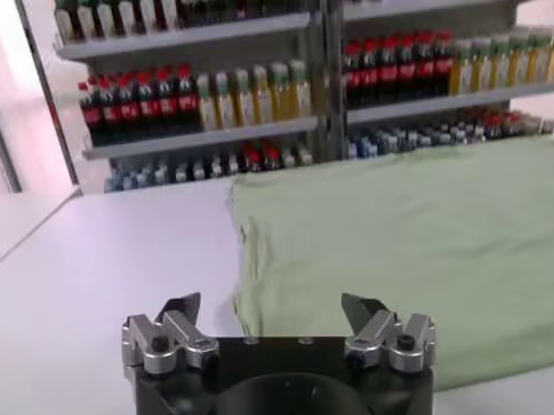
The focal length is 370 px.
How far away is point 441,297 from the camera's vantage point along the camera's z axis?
1.021 ft

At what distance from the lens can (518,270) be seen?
33.4 cm

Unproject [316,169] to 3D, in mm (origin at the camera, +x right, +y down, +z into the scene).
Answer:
(64, -62, 624)

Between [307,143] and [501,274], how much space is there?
1.365 meters

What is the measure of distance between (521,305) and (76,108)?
59.50 inches

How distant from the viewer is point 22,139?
6.470 ft

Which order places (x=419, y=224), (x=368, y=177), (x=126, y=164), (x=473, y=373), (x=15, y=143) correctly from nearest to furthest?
1. (x=473, y=373)
2. (x=419, y=224)
3. (x=368, y=177)
4. (x=126, y=164)
5. (x=15, y=143)

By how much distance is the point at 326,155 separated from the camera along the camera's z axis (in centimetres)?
142.2

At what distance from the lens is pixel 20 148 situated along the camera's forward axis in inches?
78.23

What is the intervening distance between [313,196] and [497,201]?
223 millimetres

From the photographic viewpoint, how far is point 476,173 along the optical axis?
0.554 meters

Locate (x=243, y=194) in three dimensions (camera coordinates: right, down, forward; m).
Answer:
(-0.052, -0.019, 0.556)

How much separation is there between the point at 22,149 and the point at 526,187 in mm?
2329

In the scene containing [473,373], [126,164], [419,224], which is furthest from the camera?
[126,164]

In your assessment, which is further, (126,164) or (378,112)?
(126,164)

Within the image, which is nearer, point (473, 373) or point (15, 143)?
point (473, 373)

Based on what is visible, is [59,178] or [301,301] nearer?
[301,301]

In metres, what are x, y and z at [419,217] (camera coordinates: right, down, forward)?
(0.165, 0.011, 0.447)

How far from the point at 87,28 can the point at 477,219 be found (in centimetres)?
136.7

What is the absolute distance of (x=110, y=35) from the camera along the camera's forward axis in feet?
4.167

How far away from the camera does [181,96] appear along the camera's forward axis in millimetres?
1358

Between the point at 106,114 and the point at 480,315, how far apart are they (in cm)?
137.6

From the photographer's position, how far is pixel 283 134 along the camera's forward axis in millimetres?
1657
